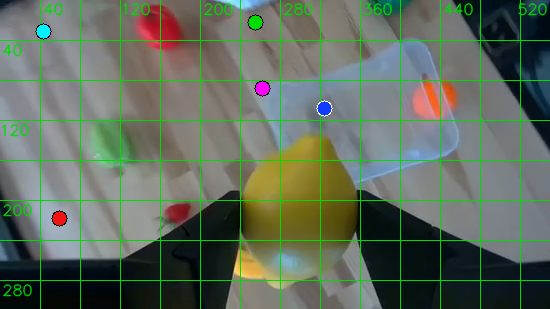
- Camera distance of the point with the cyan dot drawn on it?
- 0.420 metres
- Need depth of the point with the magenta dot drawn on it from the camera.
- 0.398 metres
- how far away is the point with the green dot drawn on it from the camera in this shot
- 0.404 metres
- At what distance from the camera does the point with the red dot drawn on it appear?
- 0.403 metres
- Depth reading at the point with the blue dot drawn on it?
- 0.393 metres
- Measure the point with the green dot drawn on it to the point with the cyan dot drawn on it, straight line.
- 0.326 metres
